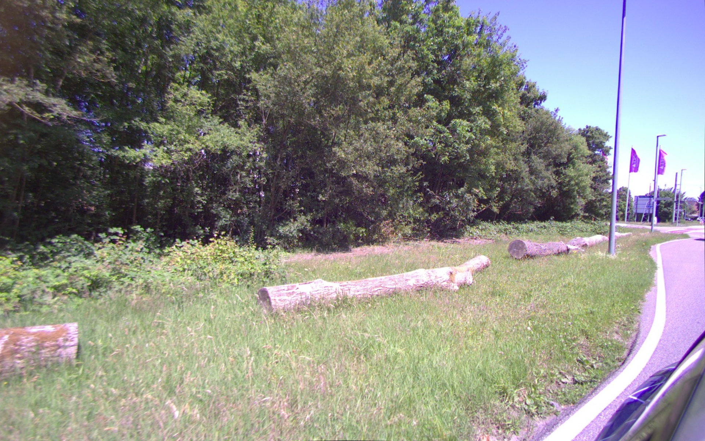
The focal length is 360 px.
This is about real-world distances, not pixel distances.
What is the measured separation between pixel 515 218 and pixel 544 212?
521 cm

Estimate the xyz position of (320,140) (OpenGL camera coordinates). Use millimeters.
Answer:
(-1222, 3276, -16373)

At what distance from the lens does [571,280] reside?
23.5 feet

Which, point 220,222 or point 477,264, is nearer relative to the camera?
point 477,264

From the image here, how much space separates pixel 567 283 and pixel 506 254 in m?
4.23

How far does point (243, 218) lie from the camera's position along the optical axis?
11.9m

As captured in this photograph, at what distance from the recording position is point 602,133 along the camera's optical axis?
31.1 metres

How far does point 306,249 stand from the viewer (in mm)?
11536

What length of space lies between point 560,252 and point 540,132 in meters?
13.1

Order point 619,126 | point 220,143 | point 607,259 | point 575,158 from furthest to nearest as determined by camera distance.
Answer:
1. point 575,158
2. point 619,126
3. point 607,259
4. point 220,143

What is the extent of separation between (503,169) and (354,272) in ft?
51.5

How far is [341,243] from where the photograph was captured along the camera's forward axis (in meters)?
12.5

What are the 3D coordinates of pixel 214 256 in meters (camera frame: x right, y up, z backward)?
(-2.80, -0.81, -7.69)

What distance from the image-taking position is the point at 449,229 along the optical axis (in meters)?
18.0

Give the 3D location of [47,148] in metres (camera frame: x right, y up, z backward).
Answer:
(-8.29, 1.81, -10.07)

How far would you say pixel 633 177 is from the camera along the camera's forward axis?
58.1m

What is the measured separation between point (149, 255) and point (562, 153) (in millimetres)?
24237

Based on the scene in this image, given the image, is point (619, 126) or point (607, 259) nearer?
point (607, 259)

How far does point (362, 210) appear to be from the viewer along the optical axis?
1275 cm

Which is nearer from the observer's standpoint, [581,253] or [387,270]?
[387,270]

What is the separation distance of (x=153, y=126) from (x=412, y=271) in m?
6.92

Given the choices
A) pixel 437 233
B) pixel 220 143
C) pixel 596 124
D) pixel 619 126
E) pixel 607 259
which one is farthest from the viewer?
pixel 596 124

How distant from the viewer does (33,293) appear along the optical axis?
4.85 m
